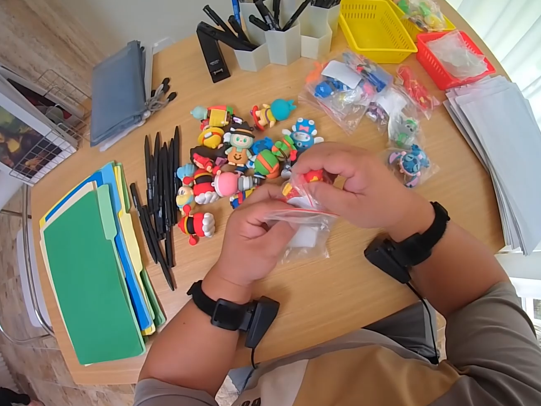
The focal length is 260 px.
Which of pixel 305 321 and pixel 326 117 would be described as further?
pixel 326 117

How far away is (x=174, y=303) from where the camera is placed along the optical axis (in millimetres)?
352

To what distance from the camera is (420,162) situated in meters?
0.323

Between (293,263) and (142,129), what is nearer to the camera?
(293,263)

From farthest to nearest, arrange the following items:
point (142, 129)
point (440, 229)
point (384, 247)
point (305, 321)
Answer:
point (142, 129)
point (305, 321)
point (384, 247)
point (440, 229)

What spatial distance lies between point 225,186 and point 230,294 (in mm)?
146

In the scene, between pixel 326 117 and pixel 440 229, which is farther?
pixel 326 117

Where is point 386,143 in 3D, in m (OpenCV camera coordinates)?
(0.175, -0.093, 0.355)

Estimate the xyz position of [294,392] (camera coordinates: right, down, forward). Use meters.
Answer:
(0.023, 0.222, 0.238)

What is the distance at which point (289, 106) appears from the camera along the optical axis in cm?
36.0

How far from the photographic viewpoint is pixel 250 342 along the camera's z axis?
302 millimetres

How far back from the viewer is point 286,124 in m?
0.378

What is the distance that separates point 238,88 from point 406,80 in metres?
0.285

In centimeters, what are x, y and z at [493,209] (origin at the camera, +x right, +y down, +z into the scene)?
(37.9, 0.4, 31.3)

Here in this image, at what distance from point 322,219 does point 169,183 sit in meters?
0.243

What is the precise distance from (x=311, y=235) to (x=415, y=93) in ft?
0.957

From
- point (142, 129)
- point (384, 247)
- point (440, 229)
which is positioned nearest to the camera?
point (440, 229)

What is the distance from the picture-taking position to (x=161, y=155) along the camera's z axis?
1.283 ft

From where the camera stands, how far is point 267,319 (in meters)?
0.309

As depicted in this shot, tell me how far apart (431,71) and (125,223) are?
60.4cm

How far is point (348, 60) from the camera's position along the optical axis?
32.5cm

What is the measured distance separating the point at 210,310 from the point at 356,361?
0.193 metres

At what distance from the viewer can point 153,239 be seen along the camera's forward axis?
367mm
